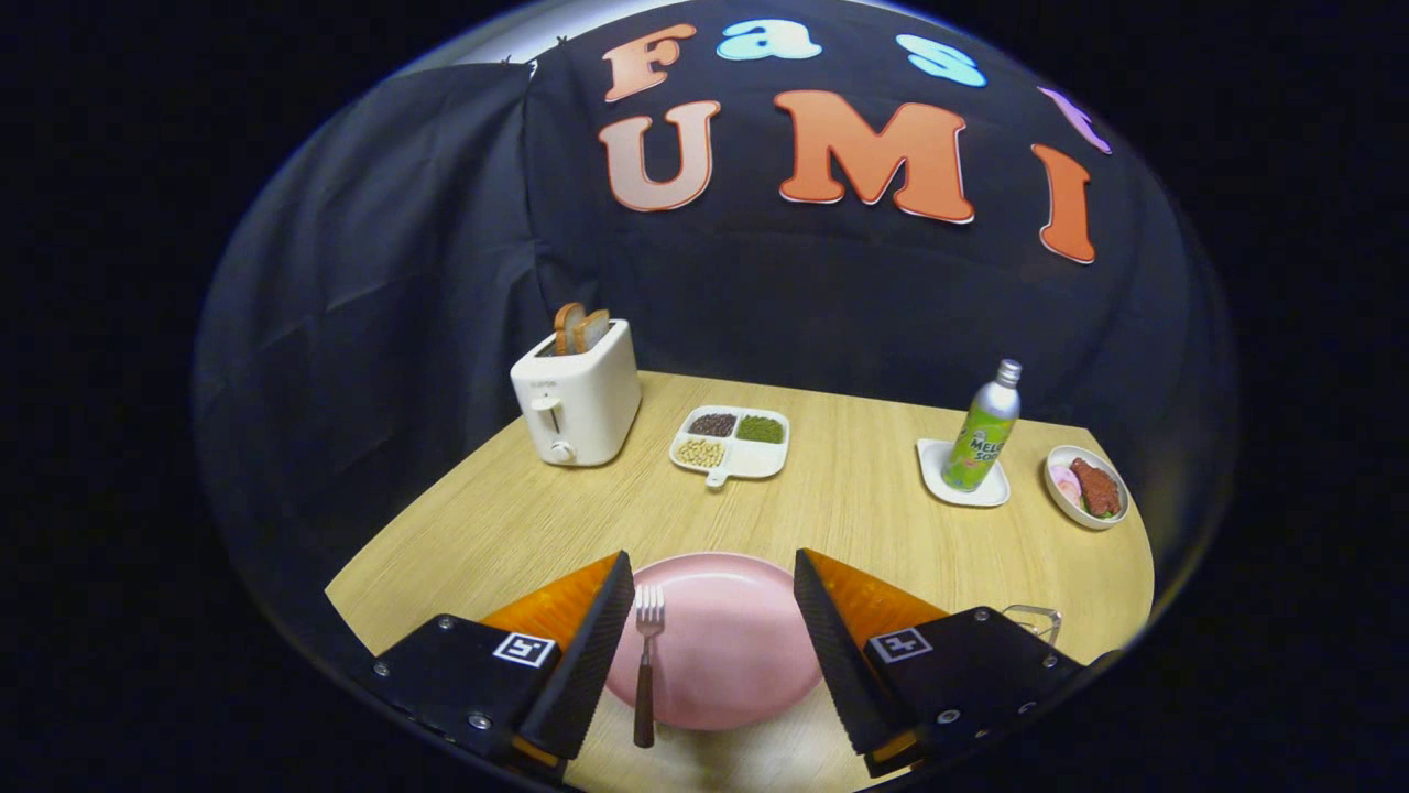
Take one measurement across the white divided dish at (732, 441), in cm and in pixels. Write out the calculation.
Real size ≈ 16.0 cm
Edge pixels: (672, 443), (786, 452)
Apparent size = √((786 - 672)² + (452 - 443)²) = 114 px
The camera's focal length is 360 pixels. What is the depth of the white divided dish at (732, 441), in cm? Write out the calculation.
Distance = focal length · real size / apparent size = 360 · 16.0 / 114 = 50.5 cm
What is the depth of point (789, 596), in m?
0.28
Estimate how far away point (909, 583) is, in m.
0.28
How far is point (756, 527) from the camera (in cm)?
37.5
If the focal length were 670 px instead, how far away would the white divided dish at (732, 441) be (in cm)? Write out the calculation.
Distance = focal length · real size / apparent size = 670 · 16.0 / 114 = 94.0 cm
